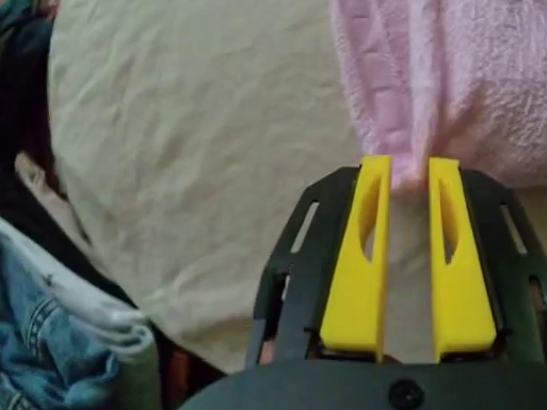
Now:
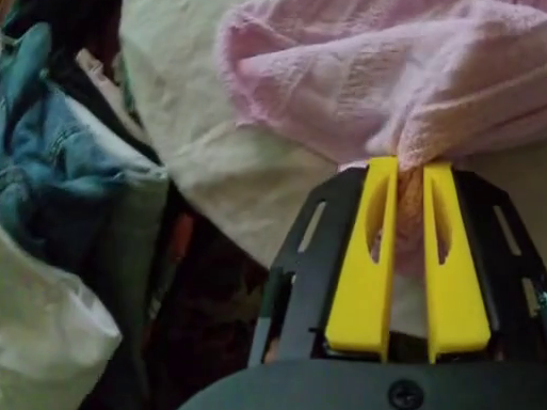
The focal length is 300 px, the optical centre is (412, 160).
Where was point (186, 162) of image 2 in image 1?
[164, 309]
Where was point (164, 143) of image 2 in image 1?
[134, 288]
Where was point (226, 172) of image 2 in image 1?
[212, 318]
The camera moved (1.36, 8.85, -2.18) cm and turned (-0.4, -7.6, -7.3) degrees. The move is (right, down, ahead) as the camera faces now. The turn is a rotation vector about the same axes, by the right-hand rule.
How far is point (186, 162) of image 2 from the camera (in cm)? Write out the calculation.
Match in image 1: (164, 309)
Lens distortion: too large to triangulate
Estimated depth: about 21.7 cm
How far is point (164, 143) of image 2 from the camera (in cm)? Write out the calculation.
Match in image 1: (134, 288)
Lens distortion: too large to triangulate
Estimated depth: about 21.7 cm
